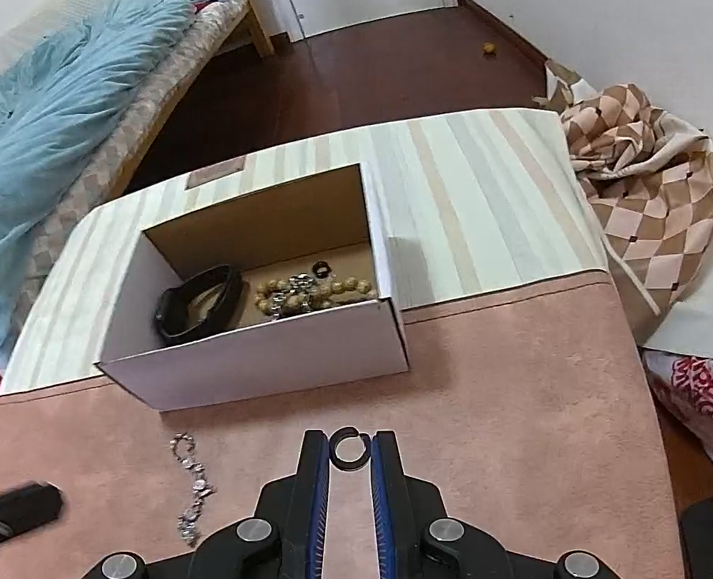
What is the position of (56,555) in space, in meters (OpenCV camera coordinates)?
(-0.220, 0.187, 0.221)

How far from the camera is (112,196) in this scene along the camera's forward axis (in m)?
0.707

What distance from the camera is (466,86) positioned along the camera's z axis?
1361 mm

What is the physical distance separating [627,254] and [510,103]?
33.80 inches

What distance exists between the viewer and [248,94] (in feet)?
5.785

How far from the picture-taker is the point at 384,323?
0.216 m

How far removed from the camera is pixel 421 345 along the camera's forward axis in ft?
0.868

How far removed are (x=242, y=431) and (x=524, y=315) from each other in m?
0.189

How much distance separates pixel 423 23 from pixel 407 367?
218.4 cm

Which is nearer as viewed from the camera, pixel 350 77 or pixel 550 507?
pixel 550 507

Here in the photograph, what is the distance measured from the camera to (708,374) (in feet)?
1.387

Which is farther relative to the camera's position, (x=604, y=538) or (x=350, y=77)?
(x=350, y=77)

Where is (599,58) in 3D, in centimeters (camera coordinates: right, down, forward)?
(63.2, -62.1, 91.3)

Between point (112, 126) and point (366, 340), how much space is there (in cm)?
74.0

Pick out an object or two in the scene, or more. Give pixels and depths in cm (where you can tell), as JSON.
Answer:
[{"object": "small dark ring", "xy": [350, 448]}, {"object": "pink mat", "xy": [531, 418], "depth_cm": 21.8}, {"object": "beads", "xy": [313, 290], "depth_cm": 29.7}, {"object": "open box", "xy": [252, 361], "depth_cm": 23.4}]

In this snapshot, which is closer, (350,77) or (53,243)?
(53,243)

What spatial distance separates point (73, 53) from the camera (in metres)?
1.353

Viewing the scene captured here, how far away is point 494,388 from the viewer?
0.235 meters
